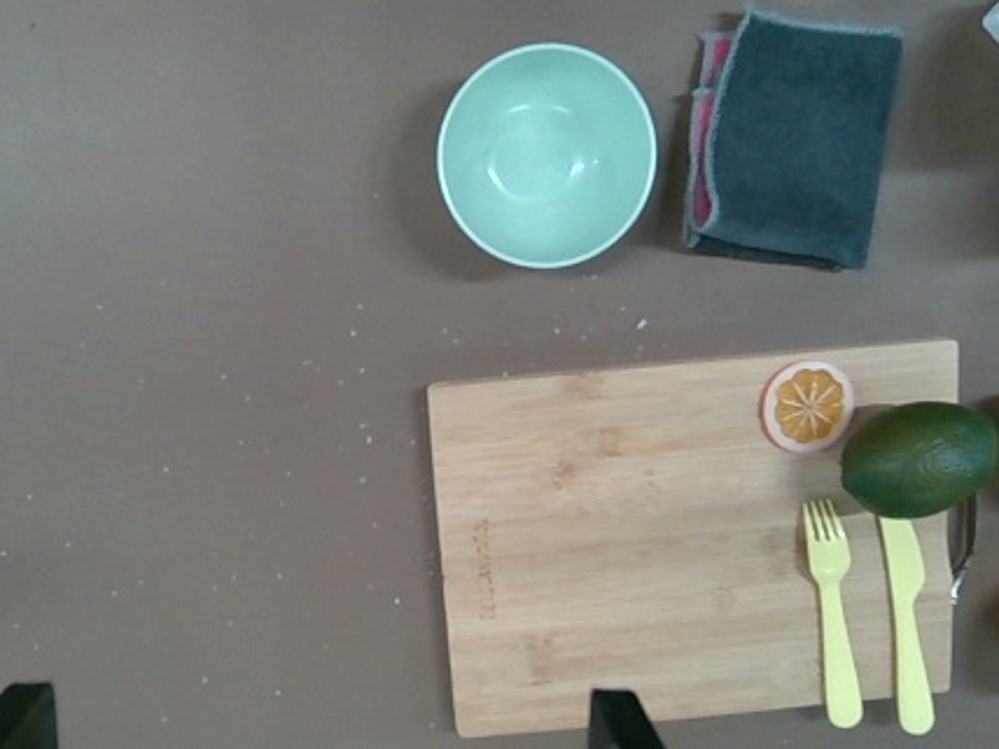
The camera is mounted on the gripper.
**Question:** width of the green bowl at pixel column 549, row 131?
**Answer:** approximately 11.9 cm

